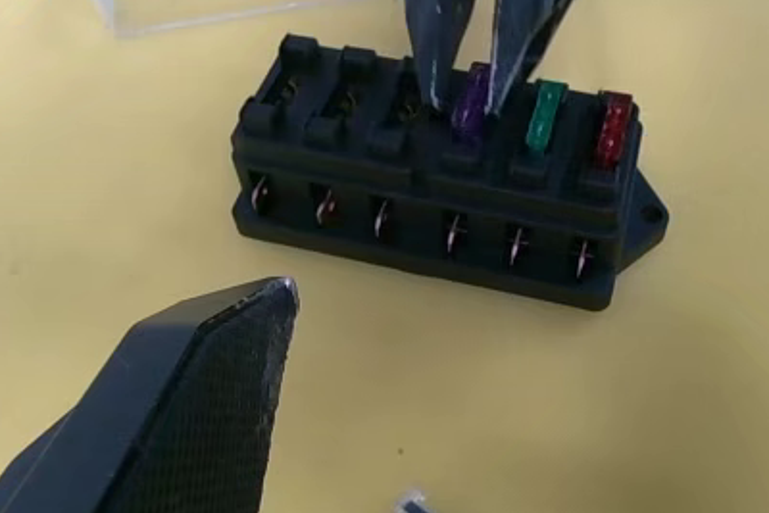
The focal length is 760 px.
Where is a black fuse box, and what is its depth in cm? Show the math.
Position in the image: (356, 171)
Opposite edges: (237, 125), (667, 216)
Apparent span = √((667 − 237)² + (216 − 125)²) = 440 px
Real span ≈ 10.6 cm
Distance = focal length × real span ÷ apparent span = 760 × 10.6 ÷ 440 = 18.3 cm
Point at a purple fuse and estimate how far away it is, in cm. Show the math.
Position in the image: (468, 120)
Opposite edges: (464, 142), (475, 64)
Apparent span = √((475 − 464)² + (142 − 64)²) = 79 px
Real span ≈ 1.8 cm
Distance = focal length × real span ÷ apparent span = 760 × 1.8 ÷ 79 = 17.3 cm
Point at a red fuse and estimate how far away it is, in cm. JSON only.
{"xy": [612, 133], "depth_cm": 16.3}
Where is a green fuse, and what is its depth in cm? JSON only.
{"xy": [552, 91], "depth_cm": 16.9}
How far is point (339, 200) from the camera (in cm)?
18.2
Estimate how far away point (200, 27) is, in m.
0.237
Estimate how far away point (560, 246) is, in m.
0.173
